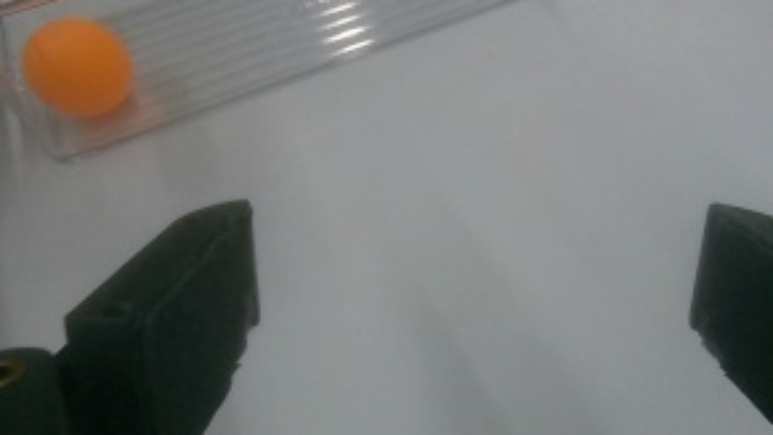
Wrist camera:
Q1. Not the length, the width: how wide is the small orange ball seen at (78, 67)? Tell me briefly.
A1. Approximately 4.3 cm.

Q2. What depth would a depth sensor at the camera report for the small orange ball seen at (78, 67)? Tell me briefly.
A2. Estimated at 22.5 cm.

